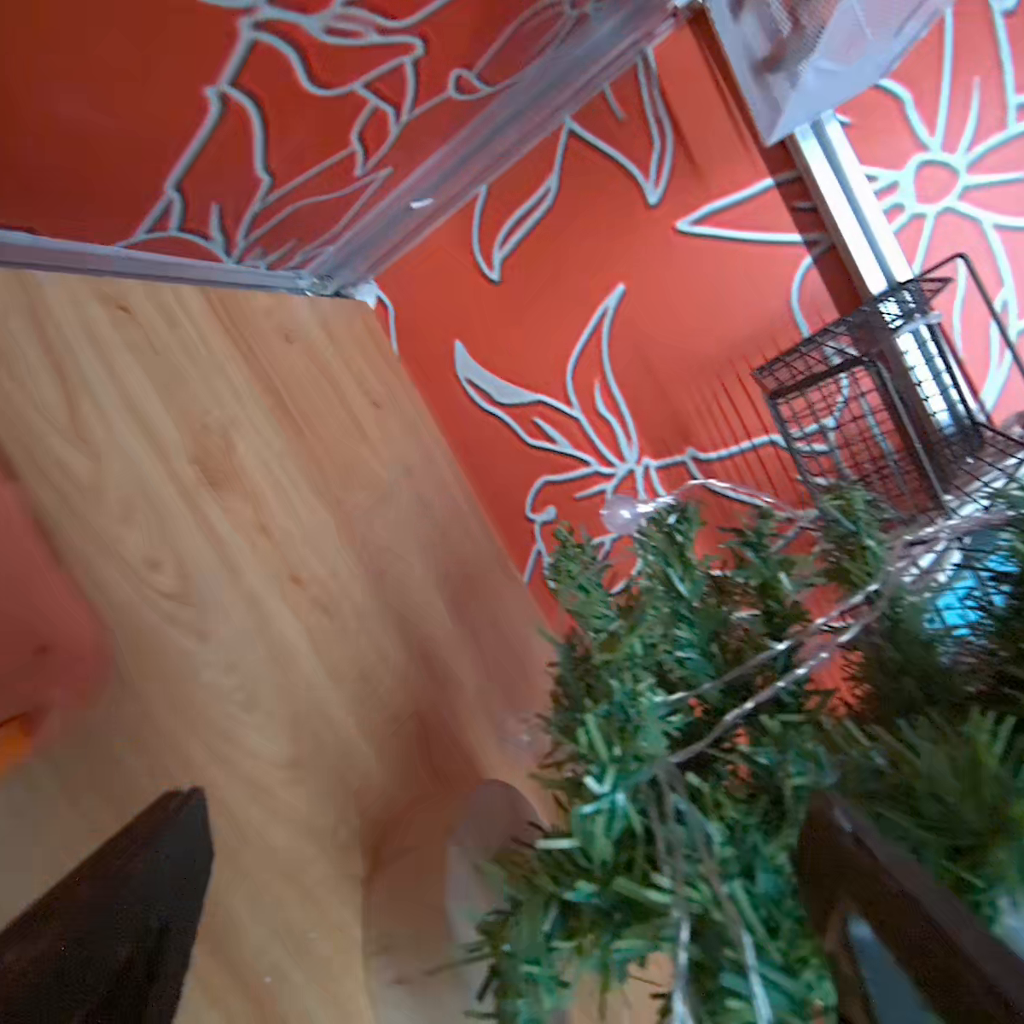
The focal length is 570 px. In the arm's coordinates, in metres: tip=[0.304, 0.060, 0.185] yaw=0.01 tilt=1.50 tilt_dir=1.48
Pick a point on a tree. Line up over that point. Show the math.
Tree: pixel (829, 753)
Where the gripper would land: left of the image
Error right in the image ≈ 0.113 m
Error up in the image ≈ 0.055 m
Image right, in the arm's axes = (cos(yaw), sin(yaw)) = (cos(0.01), sin(0.01)) = (1.000, 0.010)
Image up, in the arm's axes = (-sin(yaw), cos(yaw)) = (-0.010, 1.000)
Move = error right · image right + error up · image up = 0.113 · (1.000, 0.010) + 0.055 · (-0.010, 1.000) = (0.112, 0.056) m
New position = tip + move = (0.304, 0.060) + (0.112, 0.056) = (0.416, 0.116) m
Length of the move = √(0.112² + 0.056²) = 0.125 m
Lined up before the move (within 0.02 m)? 0.125 ≥ 0.02, so no
